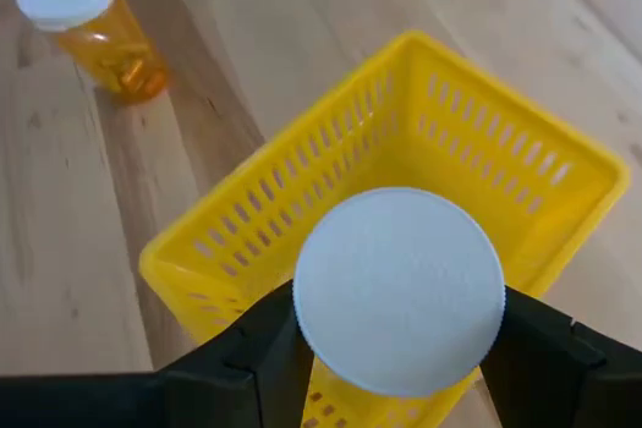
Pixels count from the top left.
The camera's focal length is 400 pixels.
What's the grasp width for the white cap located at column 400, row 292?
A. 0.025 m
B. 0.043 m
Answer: B
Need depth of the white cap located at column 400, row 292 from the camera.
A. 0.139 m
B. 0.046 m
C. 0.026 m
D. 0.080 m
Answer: D
